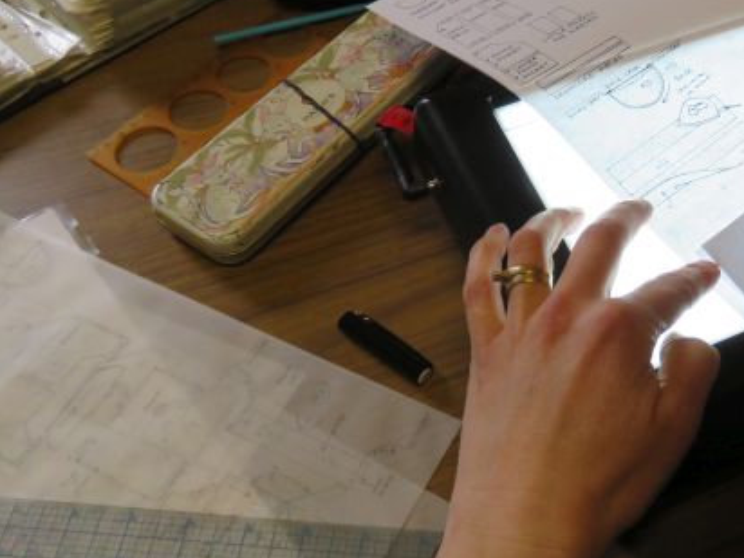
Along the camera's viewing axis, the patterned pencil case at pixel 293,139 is 62 cm out.
